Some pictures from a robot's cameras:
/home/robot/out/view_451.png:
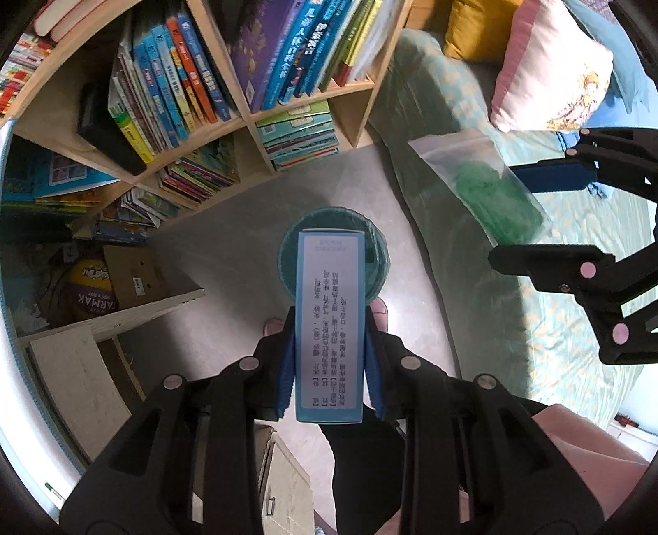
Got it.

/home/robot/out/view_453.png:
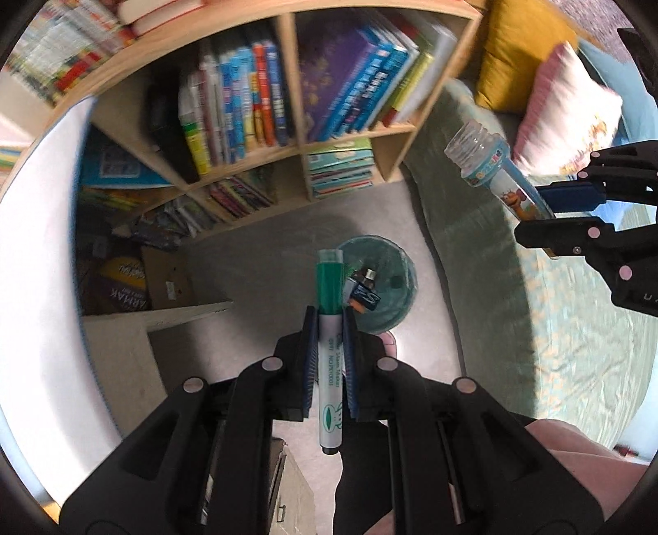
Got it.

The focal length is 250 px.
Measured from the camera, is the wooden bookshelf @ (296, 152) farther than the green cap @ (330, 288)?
yep
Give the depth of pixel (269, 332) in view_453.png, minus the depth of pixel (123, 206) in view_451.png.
32.2 cm
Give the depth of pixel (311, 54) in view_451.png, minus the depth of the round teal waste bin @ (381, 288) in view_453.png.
-45.3 cm
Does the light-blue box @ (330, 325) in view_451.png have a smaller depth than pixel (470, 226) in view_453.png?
yep
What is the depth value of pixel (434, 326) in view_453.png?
~84.6 cm
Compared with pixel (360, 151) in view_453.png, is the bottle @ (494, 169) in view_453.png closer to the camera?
yep
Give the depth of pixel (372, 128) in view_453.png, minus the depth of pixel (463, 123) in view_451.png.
12.2 cm
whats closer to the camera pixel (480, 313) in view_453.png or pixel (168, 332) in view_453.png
pixel (480, 313) in view_453.png
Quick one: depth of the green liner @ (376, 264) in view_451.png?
~56.7 cm
